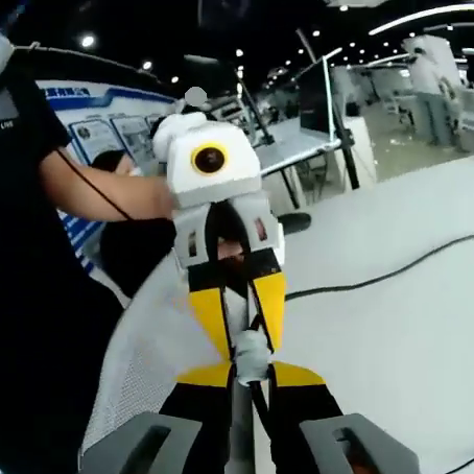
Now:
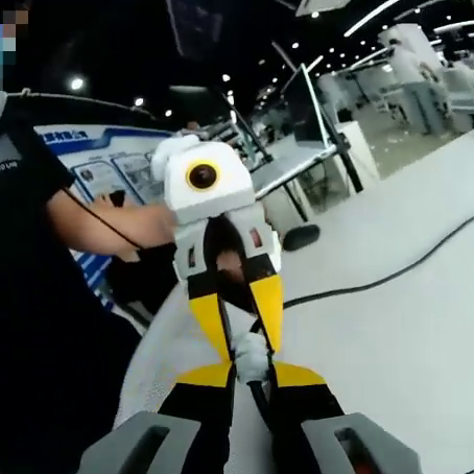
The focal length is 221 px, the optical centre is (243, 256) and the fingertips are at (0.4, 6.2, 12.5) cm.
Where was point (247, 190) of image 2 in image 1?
[254, 179]
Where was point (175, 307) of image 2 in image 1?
[162, 280]
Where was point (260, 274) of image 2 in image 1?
[264, 270]
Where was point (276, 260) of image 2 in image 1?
[280, 255]
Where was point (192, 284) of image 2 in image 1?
[193, 275]
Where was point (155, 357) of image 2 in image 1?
[139, 334]
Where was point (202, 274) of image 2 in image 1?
[203, 264]
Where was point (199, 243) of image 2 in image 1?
[201, 230]
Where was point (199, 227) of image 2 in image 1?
[201, 211]
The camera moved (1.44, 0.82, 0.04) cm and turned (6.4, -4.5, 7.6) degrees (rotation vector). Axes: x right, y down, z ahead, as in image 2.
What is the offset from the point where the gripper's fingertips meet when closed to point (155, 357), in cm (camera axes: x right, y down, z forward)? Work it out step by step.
Same point in image 1: (139, 334)
Lens distortion: too large to triangulate
Depth by eye ≈ 24.7 cm
Right of the camera ≈ -11.4 cm
Down from the camera ≈ 13.0 cm
From the fingertips = (right, down, depth) - fingertips = (-11.4, 13.0, 24.7) - (0.4, 6.2, 12.5) = (-11.8, 6.8, 12.2) cm
Is that point where the fingertips would close? no
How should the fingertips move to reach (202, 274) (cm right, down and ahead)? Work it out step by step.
Same point in image 1: (203, 264)
Lens distortion: small
Corrected for the turn = (203, 264) rotated by (-6.4, 4.5, -7.6) degrees = (223, 293)
Parallax in x = 223 - 202 = 21 px
Pixels from centre = 223 - 243 = -20 px
Depth = (focal length × move right - pixels from centre × move ahead) / parallax = (221 × 1.44 - (-20) × 0.04) / 21 = (318.24 - (-0.8)) / 21 = 319.04 / 21 = 15.2 cm
Right of the camera = (x - centre x) × depth / focal length = (202 - 243) × 15.2 / 221 = -2.8 cm
Down from the camera = (y - centre y) × depth / focal length = (274 - 256) × 15.2 / 221 = 1.2 cm
From the fingertips = (right, down, depth) - fingertips = (-2.8, 1.2, 15.2) - (0.4, 6.2, 12.5) = (-3.2, -5.0, 2.7) cm
Is that point where the fingertips would close? no
